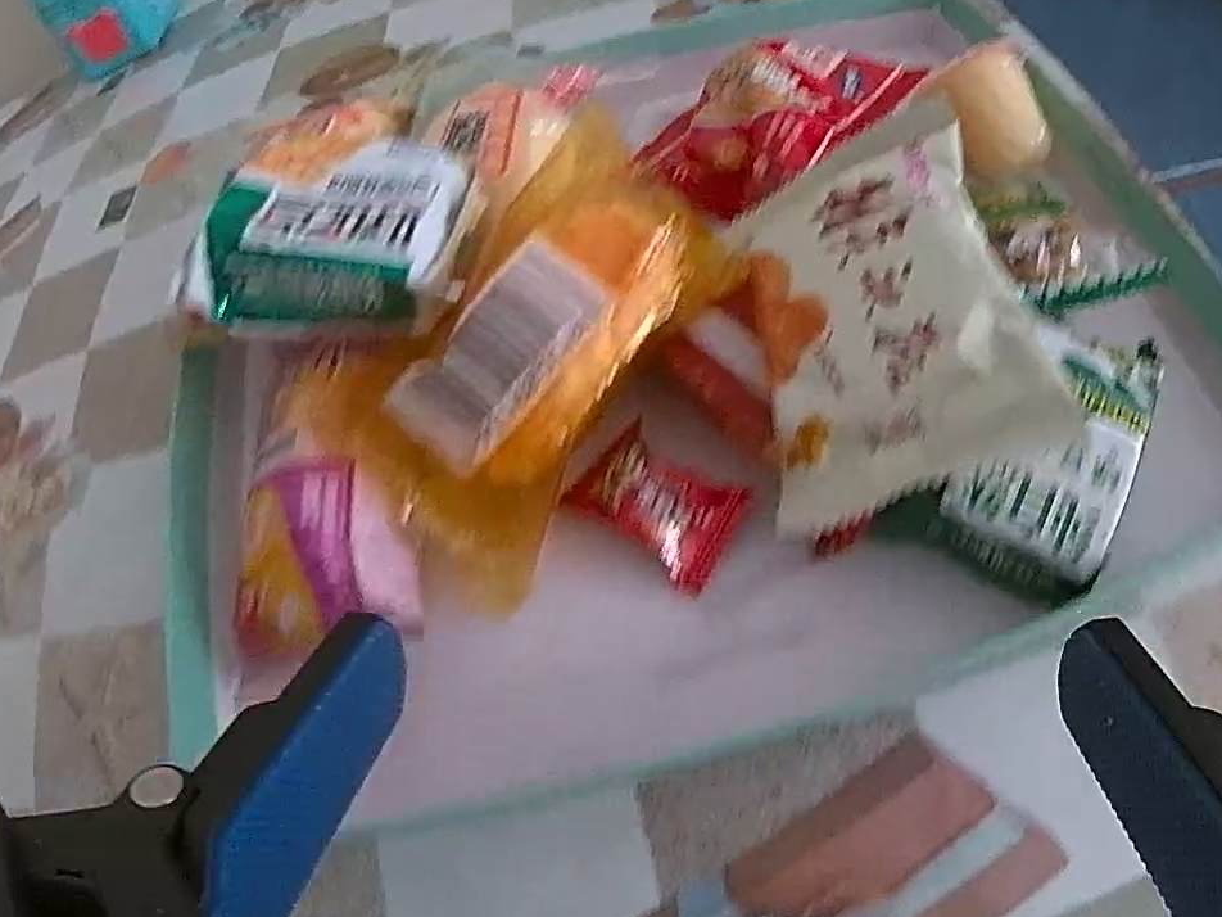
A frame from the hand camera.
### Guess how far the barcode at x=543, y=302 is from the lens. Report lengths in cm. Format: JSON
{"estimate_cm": 16.5}

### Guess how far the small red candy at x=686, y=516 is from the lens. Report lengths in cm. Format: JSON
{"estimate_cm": 18.5}

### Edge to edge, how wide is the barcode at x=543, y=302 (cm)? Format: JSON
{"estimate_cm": 2.3}

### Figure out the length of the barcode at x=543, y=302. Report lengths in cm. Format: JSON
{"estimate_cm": 5.0}

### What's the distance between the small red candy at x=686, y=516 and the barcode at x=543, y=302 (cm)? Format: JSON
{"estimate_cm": 6.0}

